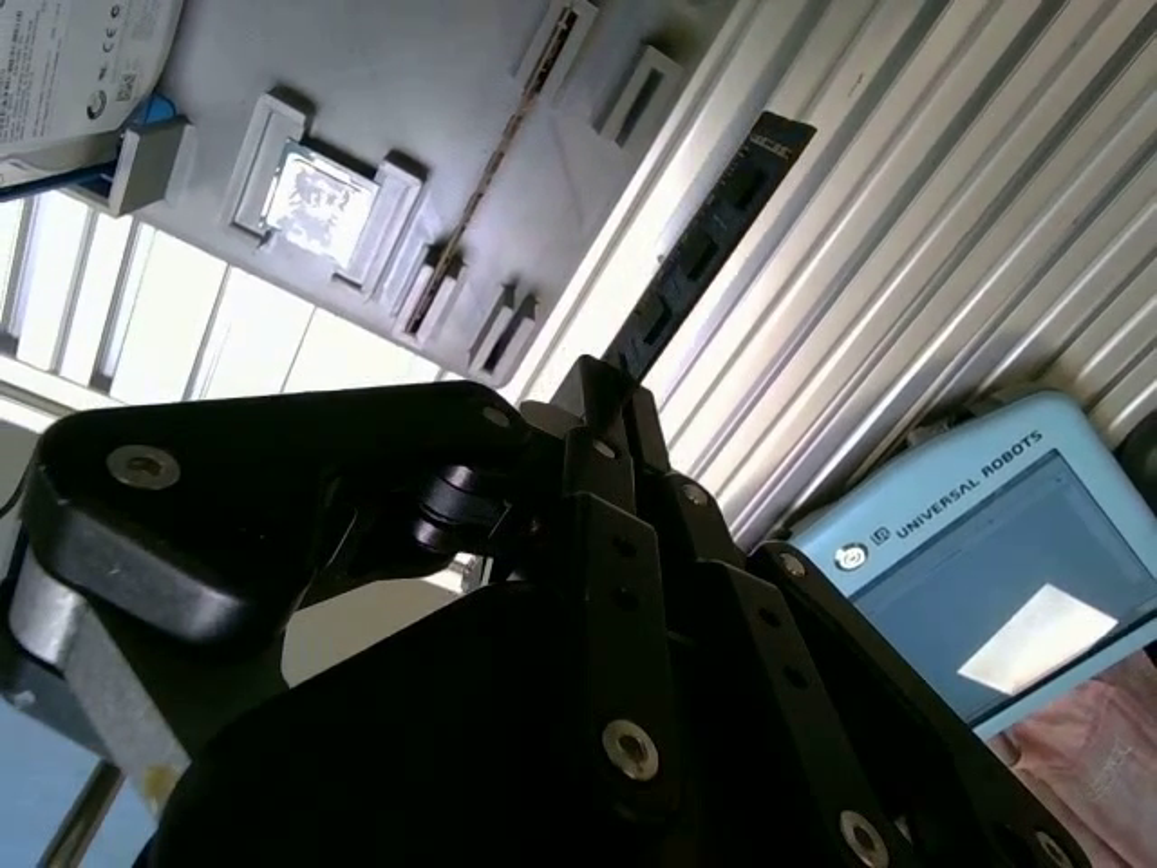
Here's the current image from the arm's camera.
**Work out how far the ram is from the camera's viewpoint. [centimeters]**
14.1

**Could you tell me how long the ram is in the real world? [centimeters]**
5.9

